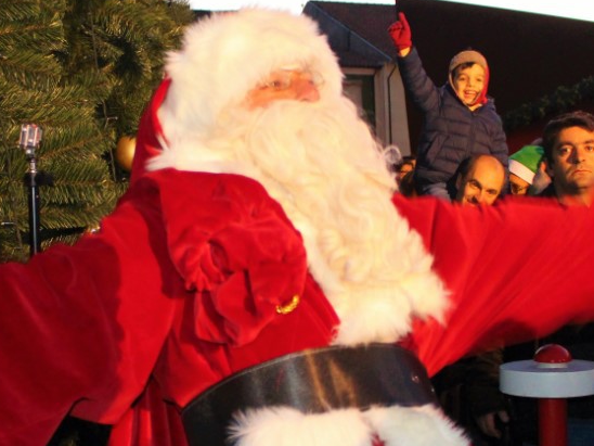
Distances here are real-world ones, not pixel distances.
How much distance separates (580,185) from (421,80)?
194cm

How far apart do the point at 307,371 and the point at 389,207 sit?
54cm

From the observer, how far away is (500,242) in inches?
108

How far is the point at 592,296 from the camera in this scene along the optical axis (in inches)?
108

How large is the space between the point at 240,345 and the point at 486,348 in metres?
0.82

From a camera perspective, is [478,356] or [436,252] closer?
[436,252]

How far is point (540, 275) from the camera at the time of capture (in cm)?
273

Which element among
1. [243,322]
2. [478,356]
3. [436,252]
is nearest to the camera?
[243,322]

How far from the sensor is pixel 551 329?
2.77 meters

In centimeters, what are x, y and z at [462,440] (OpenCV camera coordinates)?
(40, 53, 242)

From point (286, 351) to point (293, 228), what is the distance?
31cm

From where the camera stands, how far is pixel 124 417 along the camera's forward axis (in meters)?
2.55

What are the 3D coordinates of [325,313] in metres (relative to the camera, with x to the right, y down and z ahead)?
(0.07, 0.22, 2.44)

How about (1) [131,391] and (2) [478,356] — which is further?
(2) [478,356]

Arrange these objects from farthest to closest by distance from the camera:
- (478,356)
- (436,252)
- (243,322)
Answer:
(478,356)
(436,252)
(243,322)

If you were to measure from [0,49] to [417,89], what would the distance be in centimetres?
293

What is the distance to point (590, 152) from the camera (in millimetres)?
4181

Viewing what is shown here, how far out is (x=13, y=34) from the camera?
3581 millimetres

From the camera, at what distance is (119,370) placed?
2.32 m

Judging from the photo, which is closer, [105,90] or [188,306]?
[188,306]

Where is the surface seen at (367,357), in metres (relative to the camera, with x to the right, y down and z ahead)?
(0.17, 0.33, 2.41)

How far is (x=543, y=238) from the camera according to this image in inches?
108

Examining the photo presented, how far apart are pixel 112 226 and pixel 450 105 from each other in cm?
363
